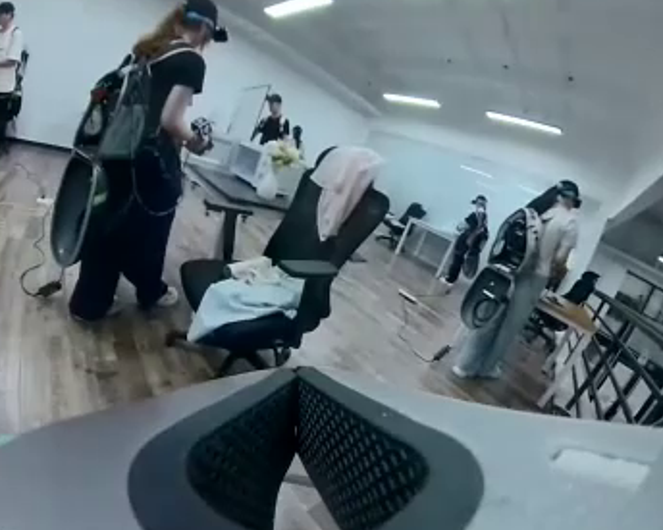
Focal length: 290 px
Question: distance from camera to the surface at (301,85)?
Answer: Maybe 474.8 cm.

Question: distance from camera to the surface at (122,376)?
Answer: Maybe 100.2 cm.

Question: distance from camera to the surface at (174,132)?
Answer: Maybe 95.1 cm.

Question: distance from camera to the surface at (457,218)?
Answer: Maybe 541.8 cm.

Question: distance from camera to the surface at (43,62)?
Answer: Maybe 222.1 cm.

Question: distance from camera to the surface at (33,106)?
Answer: Maybe 240.4 cm.

